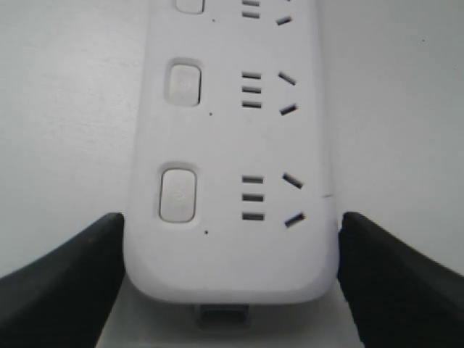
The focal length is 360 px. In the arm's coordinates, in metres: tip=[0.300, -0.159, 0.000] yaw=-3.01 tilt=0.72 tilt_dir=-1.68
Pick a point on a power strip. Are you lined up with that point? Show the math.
Power strip: pixel (232, 145)
Where the gripper would land if it went straight down: (235, 252)
Offset right in the image: about -0.002 m
Offset up in the image: about 0.036 m
Image right, in the arm's axes = (cos(yaw), sin(yaw)) = (cos(-3.01), sin(-3.01)) = (-0.991, -0.131)
Image up, in the arm's axes = (-sin(yaw), cos(yaw)) = (0.131, -0.991)
Move = offset right * image right + offset up * image up = -0.002 * (-0.991, -0.131) + 0.036 * (0.131, -0.991) = (0.007, -0.035) m
New position = tip + move = (0.300, -0.159) + (0.007, -0.035) = (0.307, -0.194) m
Distance to move = sqrt(0.007^2 + (-0.035)^2) = 0.036 m
Lined up (within 0.02 m)? 0.036 >= 0.02, so no
